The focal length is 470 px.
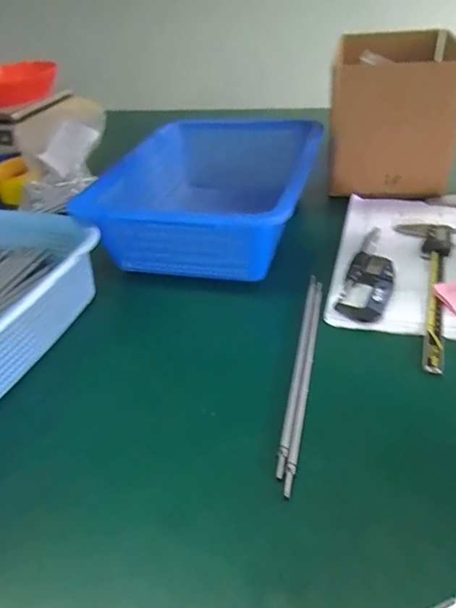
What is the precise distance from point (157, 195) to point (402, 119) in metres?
0.373

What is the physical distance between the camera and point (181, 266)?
597mm

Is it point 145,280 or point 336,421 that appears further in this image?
point 145,280

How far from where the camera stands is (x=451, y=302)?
19.54 inches

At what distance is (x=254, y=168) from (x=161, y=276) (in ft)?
1.030

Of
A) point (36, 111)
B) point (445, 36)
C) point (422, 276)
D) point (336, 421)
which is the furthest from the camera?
point (36, 111)

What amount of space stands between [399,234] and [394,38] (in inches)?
14.98

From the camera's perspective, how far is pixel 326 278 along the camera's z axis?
56.5 cm

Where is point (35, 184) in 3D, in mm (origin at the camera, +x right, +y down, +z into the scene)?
(-315, -195, 764)

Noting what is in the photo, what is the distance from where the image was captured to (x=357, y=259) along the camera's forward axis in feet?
1.859

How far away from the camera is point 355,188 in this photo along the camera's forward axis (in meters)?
0.720

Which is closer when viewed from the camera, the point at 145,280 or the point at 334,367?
the point at 334,367

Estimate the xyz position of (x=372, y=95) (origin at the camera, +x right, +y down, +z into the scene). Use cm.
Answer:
(19.8, -28.5, 63.8)

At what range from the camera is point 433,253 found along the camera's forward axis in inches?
22.60

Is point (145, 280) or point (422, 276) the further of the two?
point (145, 280)

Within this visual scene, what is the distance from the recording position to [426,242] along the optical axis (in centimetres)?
58.2

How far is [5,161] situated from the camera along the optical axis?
0.809 m

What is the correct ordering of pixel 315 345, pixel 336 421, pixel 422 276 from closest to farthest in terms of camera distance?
pixel 336 421 → pixel 315 345 → pixel 422 276

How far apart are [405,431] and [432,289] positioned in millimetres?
184

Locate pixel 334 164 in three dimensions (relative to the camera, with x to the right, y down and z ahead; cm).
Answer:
(16.2, -21.1, 70.8)

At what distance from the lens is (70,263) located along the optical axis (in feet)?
1.591

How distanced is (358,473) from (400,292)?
21.1cm
